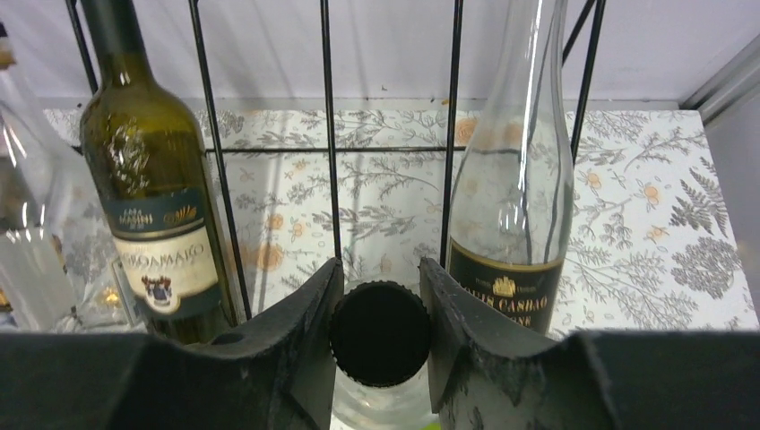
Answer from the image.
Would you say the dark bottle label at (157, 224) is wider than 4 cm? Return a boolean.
true
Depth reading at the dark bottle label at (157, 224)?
26 cm
